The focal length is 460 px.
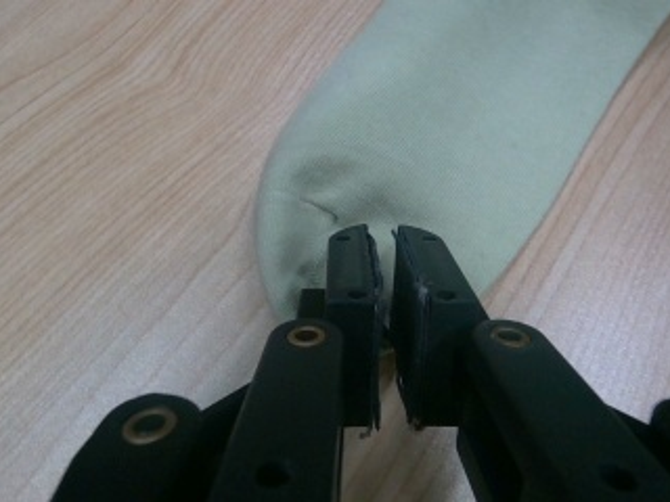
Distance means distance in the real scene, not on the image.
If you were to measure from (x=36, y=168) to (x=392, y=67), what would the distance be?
10.5 centimetres

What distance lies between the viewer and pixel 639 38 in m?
0.137

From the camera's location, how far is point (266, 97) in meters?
0.137

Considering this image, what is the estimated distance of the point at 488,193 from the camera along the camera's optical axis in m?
0.108

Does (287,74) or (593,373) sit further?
(287,74)

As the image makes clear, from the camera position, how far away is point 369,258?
8.7cm

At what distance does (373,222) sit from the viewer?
0.338 feet

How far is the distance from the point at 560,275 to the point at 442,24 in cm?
8.0

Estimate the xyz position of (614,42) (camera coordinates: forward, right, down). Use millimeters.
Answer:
(137, 85, -64)

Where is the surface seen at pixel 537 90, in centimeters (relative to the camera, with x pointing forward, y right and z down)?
(13.0, 5.8, -4.6)

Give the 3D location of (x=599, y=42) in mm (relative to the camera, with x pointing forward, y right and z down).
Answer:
(136, 81, -63)

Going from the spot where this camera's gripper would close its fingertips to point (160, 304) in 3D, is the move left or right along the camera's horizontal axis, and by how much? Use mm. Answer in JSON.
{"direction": "left", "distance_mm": 54}

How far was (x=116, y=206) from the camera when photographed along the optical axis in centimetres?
12.5

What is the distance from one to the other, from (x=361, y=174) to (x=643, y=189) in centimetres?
7.9

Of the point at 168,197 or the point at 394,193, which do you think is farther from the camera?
the point at 168,197

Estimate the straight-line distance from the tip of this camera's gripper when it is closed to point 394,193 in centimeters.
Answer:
2.3

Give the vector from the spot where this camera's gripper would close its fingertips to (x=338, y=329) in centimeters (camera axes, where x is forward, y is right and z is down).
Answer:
(-4.1, -1.0, 0.5)

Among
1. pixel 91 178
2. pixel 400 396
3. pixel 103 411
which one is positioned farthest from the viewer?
pixel 91 178

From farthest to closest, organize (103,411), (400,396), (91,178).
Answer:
(91,178) > (103,411) > (400,396)

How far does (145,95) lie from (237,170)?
0.136 ft

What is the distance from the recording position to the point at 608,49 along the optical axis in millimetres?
136

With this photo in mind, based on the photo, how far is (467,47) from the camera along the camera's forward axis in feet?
0.436

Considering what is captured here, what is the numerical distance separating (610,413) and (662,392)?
0.210ft

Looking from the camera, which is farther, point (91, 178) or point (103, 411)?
point (91, 178)

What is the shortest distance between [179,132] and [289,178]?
0.050 metres

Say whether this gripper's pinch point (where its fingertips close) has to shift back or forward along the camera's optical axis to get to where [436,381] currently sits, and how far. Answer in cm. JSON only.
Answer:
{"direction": "back", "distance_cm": 3.8}

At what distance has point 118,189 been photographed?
0.417 feet
